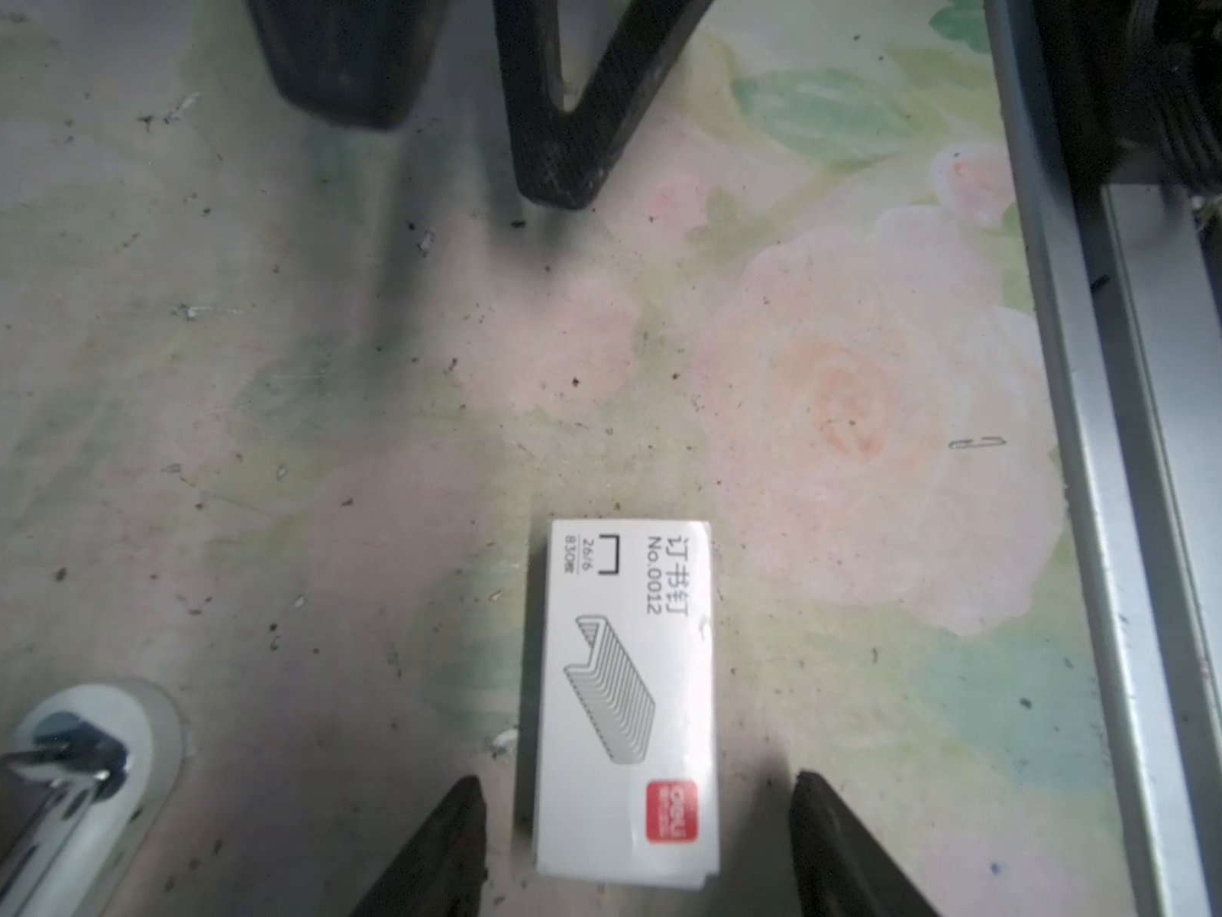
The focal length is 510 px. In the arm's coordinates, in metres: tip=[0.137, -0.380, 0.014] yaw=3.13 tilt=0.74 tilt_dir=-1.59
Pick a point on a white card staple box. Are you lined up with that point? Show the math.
White card staple box: pixel (628, 682)
Where the gripper would land, going straight down: (631, 799)
Gap right in the image ≈ 0.000 m
Gap up in the image ≈ 0.019 m
Image right, in the arm's axes = (cos(yaw), sin(yaw)) = (cos(3.13), sin(3.13)) = (-1.000, 0.012)
Image up, in the arm's axes = (-sin(yaw), cos(yaw)) = (-0.012, -1.000)
Move = gap right · image right + gap up · image up = 0.000 · (-1.000, 0.012) + 0.019 · (-0.012, -1.000) = (0.000, -0.019) m
New position = tip + move = (0.137, -0.380) + (0.000, -0.019) = (0.137, -0.399) m
Distance to move = √(0.000² + (-0.019)²) = 0.019 m
Lined up (within 0.02 m)? 0.019 < 0.02, so yes
